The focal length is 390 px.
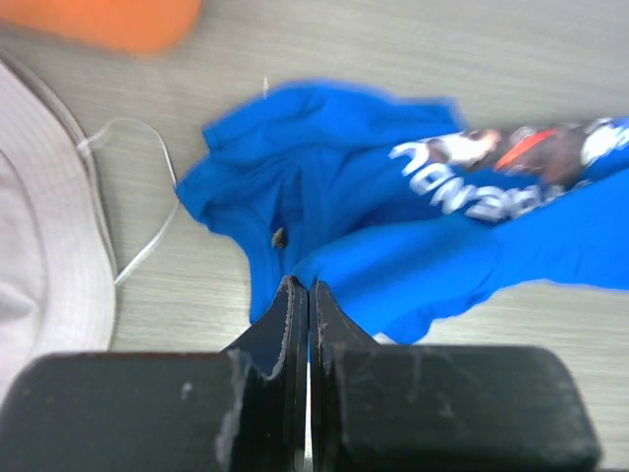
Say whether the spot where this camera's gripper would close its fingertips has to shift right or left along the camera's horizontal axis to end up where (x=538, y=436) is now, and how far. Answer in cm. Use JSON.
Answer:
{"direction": "right", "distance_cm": 2.1}

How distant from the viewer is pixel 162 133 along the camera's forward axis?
1.061 ft

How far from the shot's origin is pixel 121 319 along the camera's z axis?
12.94 inches

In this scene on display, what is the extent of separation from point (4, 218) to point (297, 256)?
22.4 centimetres

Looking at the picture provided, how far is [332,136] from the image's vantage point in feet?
1.036

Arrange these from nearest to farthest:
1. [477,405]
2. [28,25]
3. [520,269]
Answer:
[477,405] → [28,25] → [520,269]

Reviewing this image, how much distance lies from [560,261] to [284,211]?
259mm

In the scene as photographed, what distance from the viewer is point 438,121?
0.334 m

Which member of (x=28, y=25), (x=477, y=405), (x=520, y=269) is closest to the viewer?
(x=477, y=405)

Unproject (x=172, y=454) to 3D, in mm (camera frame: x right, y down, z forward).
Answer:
(-11, 16, 29)

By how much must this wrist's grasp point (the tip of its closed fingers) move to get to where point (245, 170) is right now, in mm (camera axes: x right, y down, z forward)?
(-54, -74, 167)

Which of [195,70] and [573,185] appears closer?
[195,70]

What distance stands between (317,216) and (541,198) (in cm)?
20.8

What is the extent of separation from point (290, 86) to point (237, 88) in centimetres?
4.6

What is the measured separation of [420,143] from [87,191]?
0.271 metres

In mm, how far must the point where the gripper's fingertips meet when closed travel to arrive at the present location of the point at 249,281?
202

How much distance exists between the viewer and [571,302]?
38.9cm

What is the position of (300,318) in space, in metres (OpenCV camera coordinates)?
(-0.004, 0.020, 0.099)

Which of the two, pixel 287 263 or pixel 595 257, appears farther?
pixel 595 257

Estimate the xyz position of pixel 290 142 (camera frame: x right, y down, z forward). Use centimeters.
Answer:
(-2.0, -7.8, 31.4)

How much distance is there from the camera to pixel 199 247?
1.096 ft

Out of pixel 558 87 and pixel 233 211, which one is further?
pixel 558 87

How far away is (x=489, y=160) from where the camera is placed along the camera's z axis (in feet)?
1.111

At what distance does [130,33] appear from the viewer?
0.269 m

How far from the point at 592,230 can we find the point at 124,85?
425 millimetres

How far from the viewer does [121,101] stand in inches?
12.49

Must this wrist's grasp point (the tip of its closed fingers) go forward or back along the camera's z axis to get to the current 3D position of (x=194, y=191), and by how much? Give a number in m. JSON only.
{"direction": "forward", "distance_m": 0.163}
